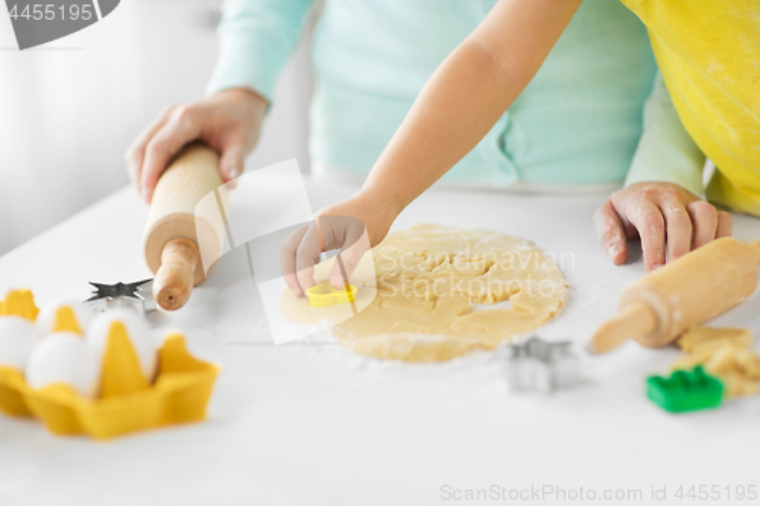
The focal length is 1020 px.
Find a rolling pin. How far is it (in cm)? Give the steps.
Pixel: (186, 225)
Edge pixels: (171, 310), (201, 145)
Size in the image = sqrt((201 - 171)^2 + (310 - 145)^2) = 168 px
Real size ≈ 16.7 cm
Depth = focal length * real size / size in the image = 1020 * 16.7 / 168 = 101.4 cm
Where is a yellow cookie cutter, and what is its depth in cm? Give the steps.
Pixel: (330, 295)
Edge pixels: (306, 295), (354, 294)
Size in the image = sqrt((354 - 306)^2 + (295 - 294)^2) = 48 px
Real size ≈ 4.6 cm
Depth = focal length * real size / size in the image = 1020 * 4.6 / 48 = 97.8 cm
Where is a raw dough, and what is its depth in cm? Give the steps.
Pixel: (443, 295)
Edge pixels: (288, 316), (561, 277)
Size in the image = sqrt((561 - 288)^2 + (316 - 277)^2) = 276 px
Real size ≈ 26.2 cm
Depth = focal length * real size / size in the image = 1020 * 26.2 / 276 = 96.8 cm
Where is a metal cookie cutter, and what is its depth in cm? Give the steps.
Pixel: (543, 366)
Edge pixels: (506, 368), (579, 363)
Size in the image = sqrt((579 - 506)^2 + (368 - 363)^2) = 73 px
Real size ≈ 5.9 cm
Depth = focal length * real size / size in the image = 1020 * 5.9 / 73 = 82.4 cm
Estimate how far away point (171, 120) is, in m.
1.211
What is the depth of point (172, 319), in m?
0.950
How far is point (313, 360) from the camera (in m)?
0.872
